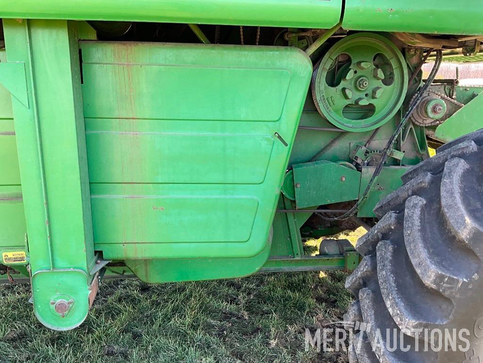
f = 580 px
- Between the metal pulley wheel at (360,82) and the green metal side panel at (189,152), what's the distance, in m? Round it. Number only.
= 0.9
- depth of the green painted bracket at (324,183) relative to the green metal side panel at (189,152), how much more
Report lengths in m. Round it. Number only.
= 0.5
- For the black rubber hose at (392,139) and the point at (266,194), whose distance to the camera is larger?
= black rubber hose at (392,139)
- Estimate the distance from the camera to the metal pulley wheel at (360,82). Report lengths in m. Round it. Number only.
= 2.7
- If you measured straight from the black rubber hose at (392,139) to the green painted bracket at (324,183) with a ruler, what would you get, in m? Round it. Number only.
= 0.4
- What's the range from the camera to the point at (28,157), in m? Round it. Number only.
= 2.2
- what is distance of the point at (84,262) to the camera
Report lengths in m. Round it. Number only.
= 2.3
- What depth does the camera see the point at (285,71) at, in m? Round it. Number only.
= 2.3
